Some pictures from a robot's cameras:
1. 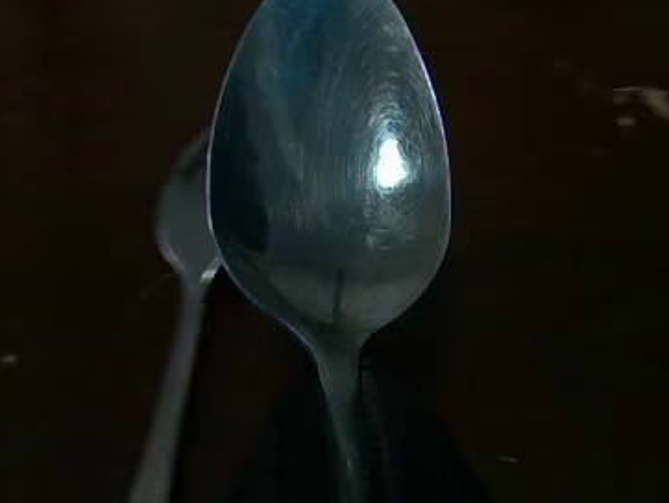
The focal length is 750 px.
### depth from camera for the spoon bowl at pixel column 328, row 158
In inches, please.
approximately 4.7 inches

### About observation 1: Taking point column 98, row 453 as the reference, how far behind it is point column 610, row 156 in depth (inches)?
approximately 1.2 inches

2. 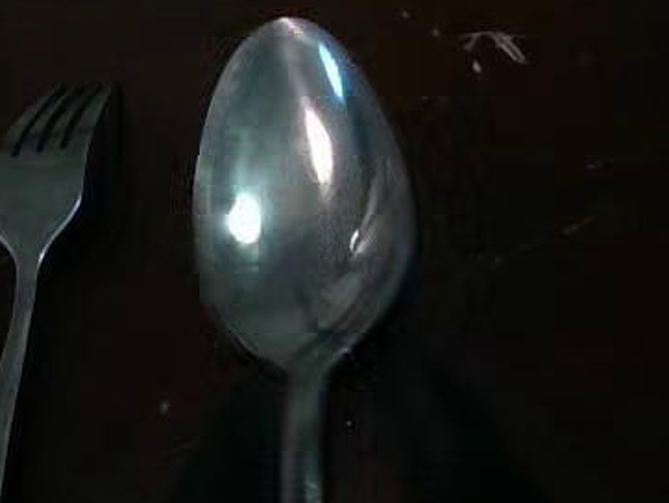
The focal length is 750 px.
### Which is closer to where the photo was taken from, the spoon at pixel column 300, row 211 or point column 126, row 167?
the spoon at pixel column 300, row 211

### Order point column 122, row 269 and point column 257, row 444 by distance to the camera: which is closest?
point column 257, row 444

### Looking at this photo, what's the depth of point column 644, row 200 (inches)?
approximately 5.7 inches

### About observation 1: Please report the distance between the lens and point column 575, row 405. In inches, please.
approximately 5.4 inches

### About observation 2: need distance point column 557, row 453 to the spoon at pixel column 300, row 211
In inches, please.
approximately 2.2 inches

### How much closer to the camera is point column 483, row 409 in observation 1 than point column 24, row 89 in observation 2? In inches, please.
1.4 inches

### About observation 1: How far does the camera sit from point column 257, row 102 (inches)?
approximately 4.8 inches

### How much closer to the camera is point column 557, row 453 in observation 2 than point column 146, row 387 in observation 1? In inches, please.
1.2 inches

